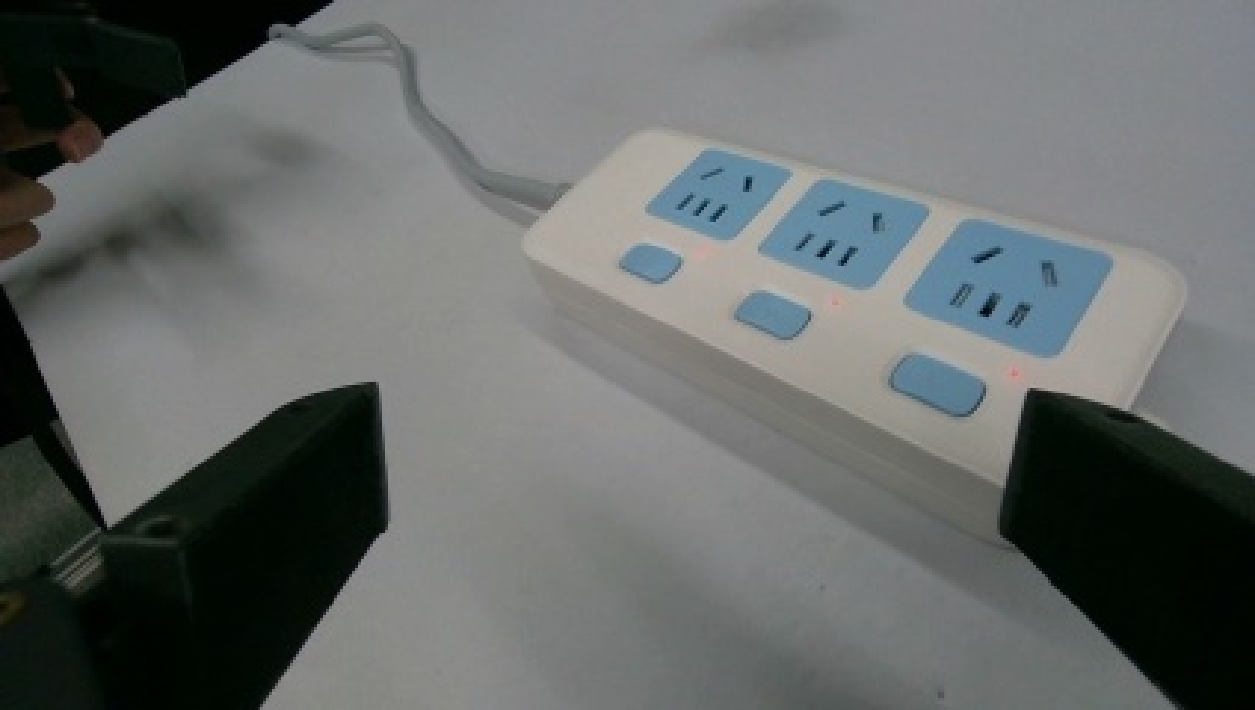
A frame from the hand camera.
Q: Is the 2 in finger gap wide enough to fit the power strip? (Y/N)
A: N
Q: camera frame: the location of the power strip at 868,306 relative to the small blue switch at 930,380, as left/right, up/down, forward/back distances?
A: left 0.3 in / up 0.7 in / forward 0.6 in
